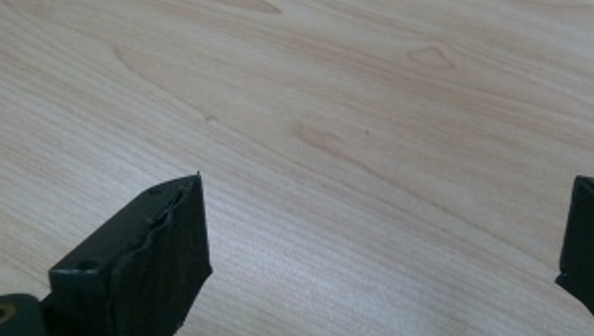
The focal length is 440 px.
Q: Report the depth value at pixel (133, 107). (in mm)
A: Around 190 millimeters
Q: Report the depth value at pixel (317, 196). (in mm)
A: Around 166 millimeters
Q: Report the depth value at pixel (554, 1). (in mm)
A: Around 198 millimeters
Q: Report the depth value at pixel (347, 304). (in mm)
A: Around 149 millimeters
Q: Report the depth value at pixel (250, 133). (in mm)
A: Around 180 millimeters
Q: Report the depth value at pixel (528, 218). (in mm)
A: Around 155 millimeters
